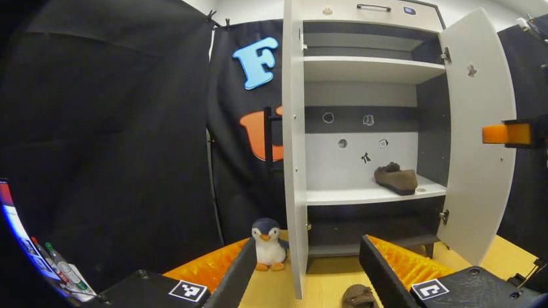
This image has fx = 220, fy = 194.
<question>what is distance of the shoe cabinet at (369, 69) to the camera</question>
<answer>~55.2 cm</answer>
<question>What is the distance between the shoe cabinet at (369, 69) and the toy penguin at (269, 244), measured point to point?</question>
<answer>~72.8 cm</answer>
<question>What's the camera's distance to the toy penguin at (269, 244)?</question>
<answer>~66.4 cm</answer>
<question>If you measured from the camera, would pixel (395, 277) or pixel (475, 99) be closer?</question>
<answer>pixel (395, 277)</answer>
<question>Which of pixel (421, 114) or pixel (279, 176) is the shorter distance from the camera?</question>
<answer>pixel (421, 114)</answer>
